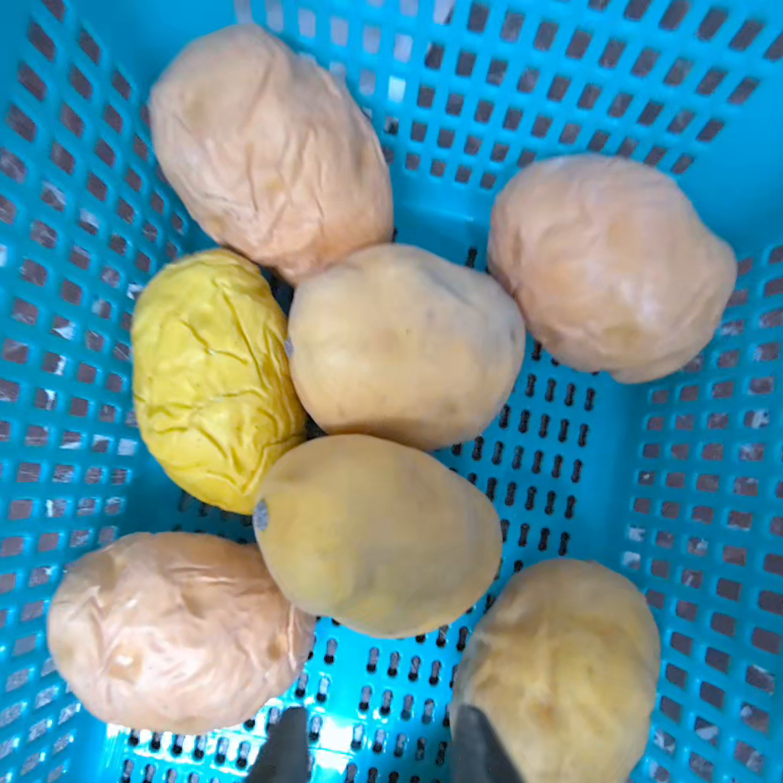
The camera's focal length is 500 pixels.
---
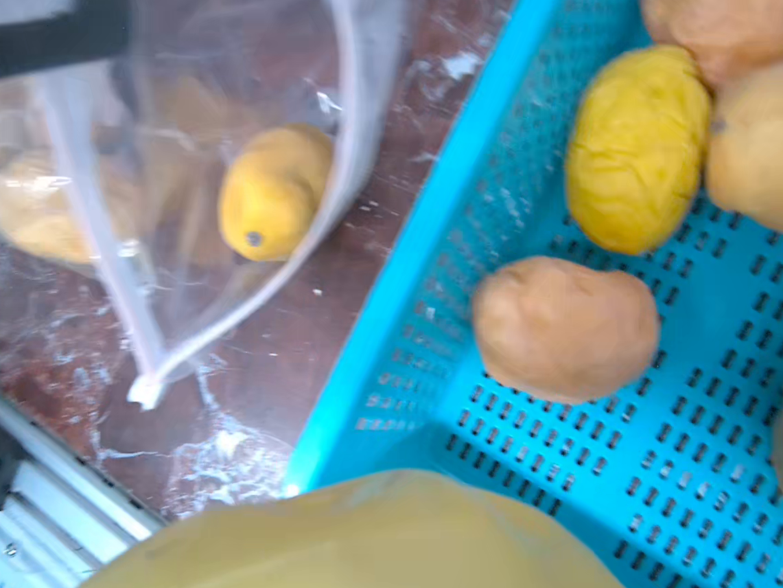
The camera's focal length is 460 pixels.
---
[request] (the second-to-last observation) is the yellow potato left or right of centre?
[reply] left
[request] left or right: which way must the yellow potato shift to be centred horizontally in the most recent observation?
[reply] left
